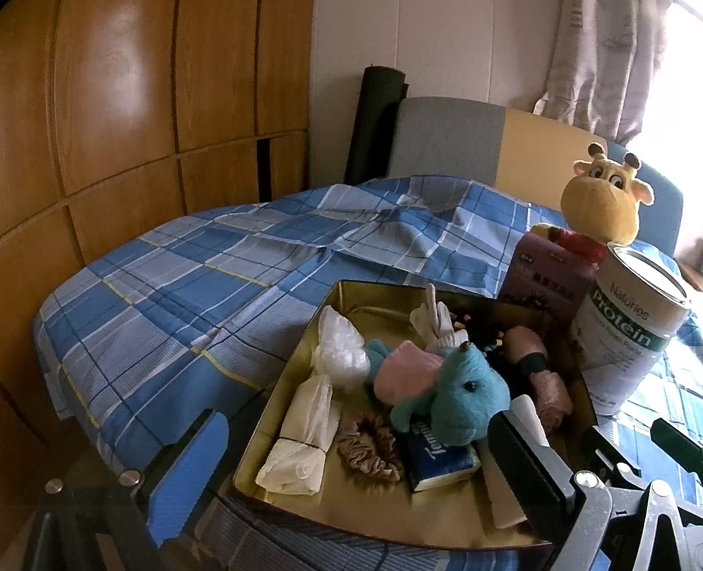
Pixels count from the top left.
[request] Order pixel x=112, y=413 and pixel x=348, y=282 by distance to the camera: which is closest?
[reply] Pixel x=112, y=413
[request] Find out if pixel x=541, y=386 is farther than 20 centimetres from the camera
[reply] Yes
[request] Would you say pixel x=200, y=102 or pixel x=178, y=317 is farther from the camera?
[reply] Pixel x=200, y=102
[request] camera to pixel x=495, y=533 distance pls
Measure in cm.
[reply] 16.2 centimetres
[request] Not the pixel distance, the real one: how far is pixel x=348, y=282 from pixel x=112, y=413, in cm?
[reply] 32.0 centimetres
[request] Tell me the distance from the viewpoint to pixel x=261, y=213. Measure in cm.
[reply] 76.5 centimetres
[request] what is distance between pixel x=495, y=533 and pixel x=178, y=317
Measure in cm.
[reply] 44.5 centimetres
